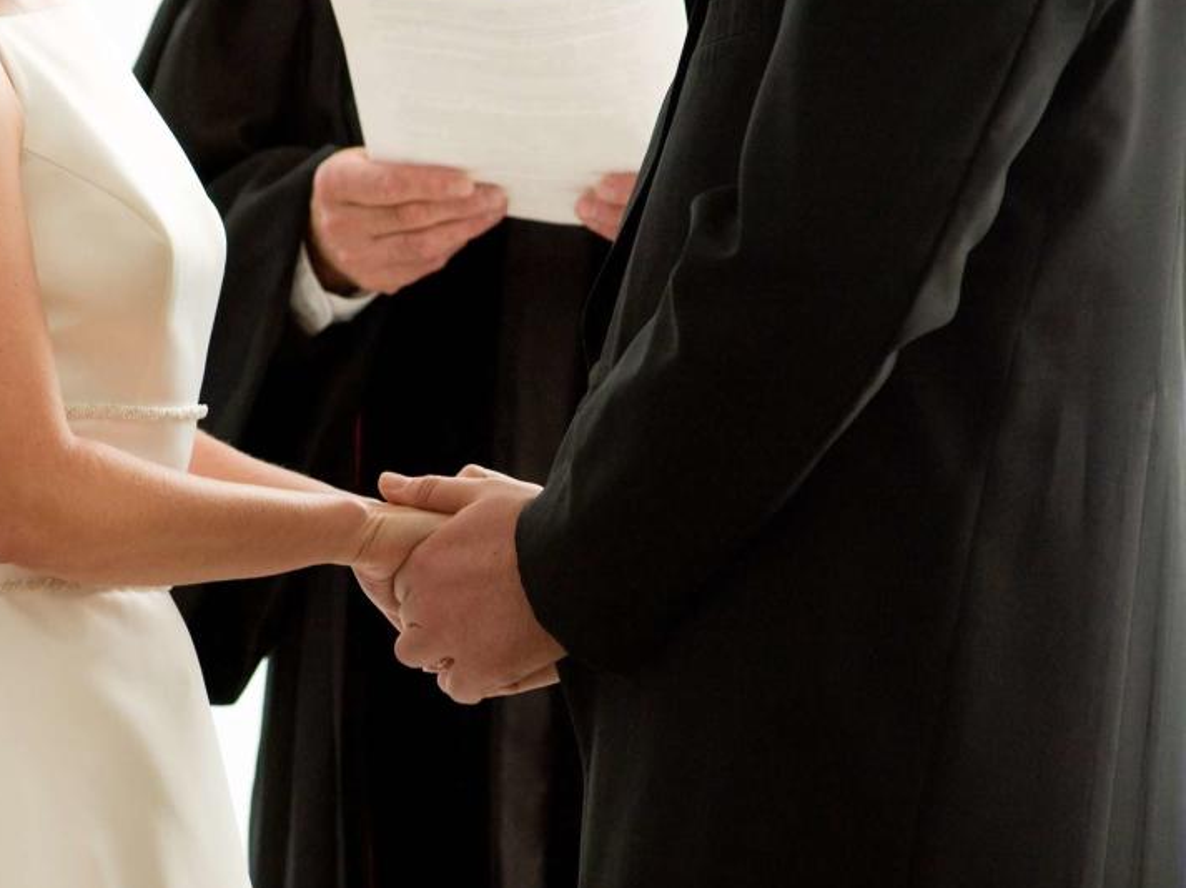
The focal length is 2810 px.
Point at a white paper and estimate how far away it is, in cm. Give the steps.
Location: (518, 75)
Edges: (351, 78), (674, 69)
Apparent span = sqrt((674 - 351)^2 + (78 - 69)^2) = 323 px
Real span: about 21.5 cm
Distance = focal length * real span / apparent span = 2810 * 21.5 / 323 = 187.0 cm
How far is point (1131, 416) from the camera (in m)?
1.466
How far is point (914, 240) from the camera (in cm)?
141.5
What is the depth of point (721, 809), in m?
1.462
